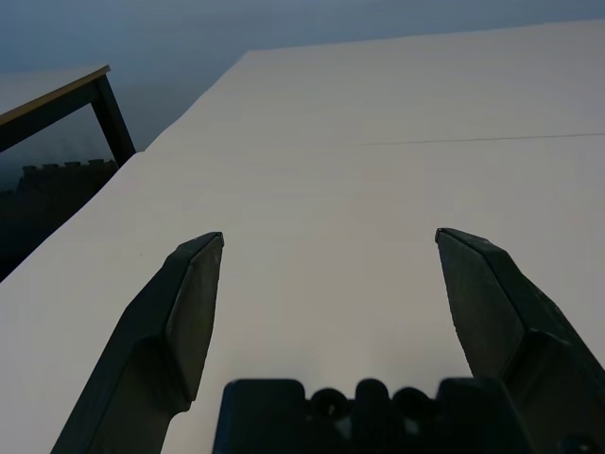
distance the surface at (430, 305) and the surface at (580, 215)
15.6 cm
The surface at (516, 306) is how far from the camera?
7.8 cm
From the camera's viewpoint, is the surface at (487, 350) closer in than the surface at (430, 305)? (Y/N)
Y
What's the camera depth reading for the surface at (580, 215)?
28.0 cm
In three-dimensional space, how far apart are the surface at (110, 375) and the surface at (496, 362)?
8.0 cm
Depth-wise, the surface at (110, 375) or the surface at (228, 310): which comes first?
The surface at (110, 375)
